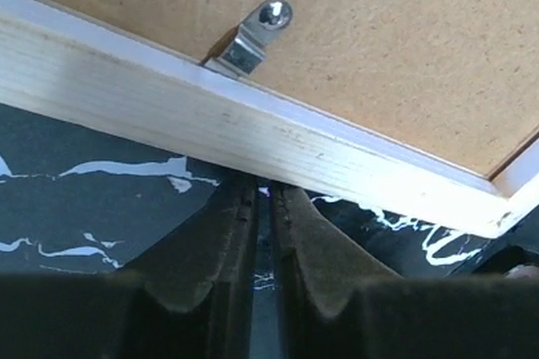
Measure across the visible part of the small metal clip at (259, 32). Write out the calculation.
Actual size: about 2.0 cm
Edges: (223, 73), (287, 2)
Size in the image = sqrt((287 - 223)^2 + (73 - 2)^2) = 96 px
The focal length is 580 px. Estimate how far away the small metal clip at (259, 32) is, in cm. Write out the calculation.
Distance from the camera = focal length * actual size / size in the image = 580 * 2.0 / 96 = 12.1 cm
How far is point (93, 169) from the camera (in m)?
0.131
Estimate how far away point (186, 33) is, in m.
0.113
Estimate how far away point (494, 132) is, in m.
0.169
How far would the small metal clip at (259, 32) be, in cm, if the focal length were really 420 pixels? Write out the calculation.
Distance from the camera = focal length * actual size / size in the image = 420 * 2.0 / 96 = 8.8 cm
